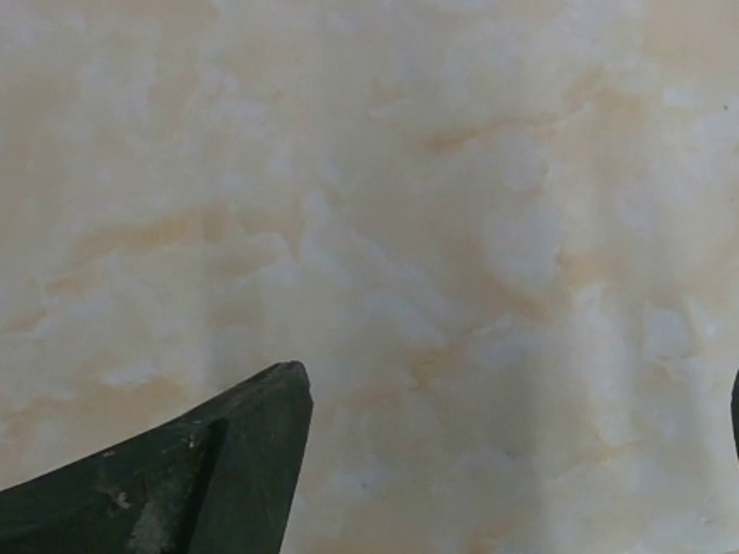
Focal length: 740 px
The distance from the camera to the surface at (204,289) is 0.246 m.
In this image, the depth of the surface at (525,427) is roughly 0.219 m.
The estimated distance from the surface at (525,427) to the surface at (452,191) is 0.078 m.
The distance from the camera to the surface at (393,199) is 0.239 m.
The straight-line distance between the surface at (631,366) and the surface at (204,289) is 0.136 m.
